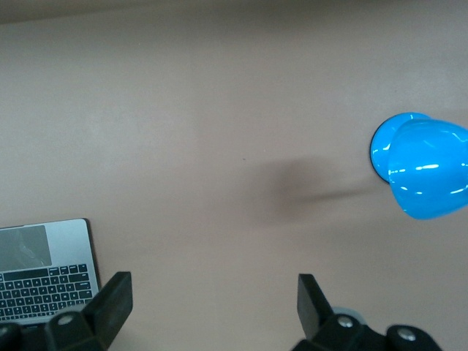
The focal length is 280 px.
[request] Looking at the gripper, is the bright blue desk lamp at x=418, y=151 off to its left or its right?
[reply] right
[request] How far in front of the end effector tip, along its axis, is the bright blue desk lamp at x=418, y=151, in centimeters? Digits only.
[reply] 14.7
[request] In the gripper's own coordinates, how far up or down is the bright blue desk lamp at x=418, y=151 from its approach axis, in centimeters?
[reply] up 7.0
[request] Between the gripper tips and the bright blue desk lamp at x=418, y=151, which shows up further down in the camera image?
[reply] the gripper tips
